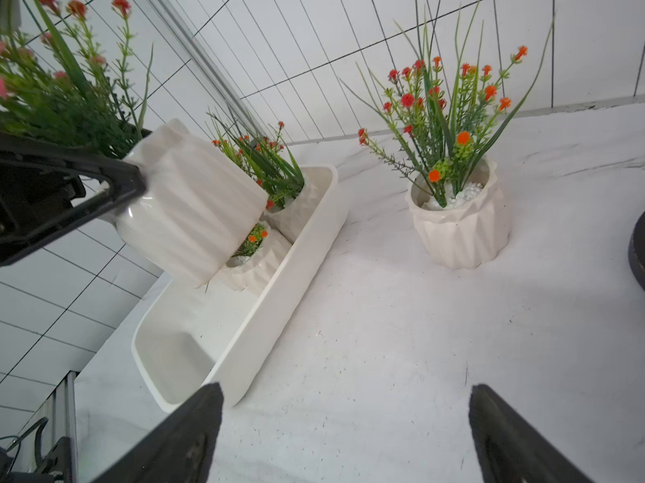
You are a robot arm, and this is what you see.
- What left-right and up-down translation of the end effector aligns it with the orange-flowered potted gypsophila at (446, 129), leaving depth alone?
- Right 79 mm / up 67 mm
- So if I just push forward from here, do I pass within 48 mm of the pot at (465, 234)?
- No
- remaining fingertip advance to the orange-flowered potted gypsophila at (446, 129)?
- 170 mm
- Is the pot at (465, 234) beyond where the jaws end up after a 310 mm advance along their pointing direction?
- No
